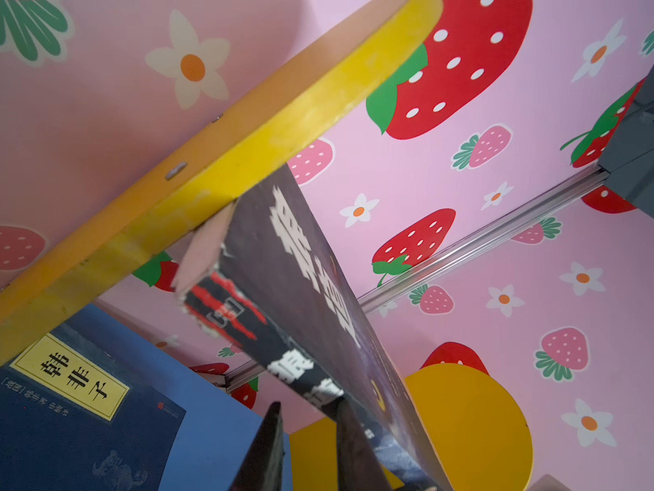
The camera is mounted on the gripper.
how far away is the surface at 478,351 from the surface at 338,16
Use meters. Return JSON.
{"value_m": 0.567}

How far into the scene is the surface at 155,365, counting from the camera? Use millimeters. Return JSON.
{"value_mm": 348}

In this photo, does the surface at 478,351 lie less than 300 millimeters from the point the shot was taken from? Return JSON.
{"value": false}

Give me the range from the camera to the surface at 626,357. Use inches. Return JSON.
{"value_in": 18.6}

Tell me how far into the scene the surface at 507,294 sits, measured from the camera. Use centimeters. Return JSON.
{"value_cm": 57.8}

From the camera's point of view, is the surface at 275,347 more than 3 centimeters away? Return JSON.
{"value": true}

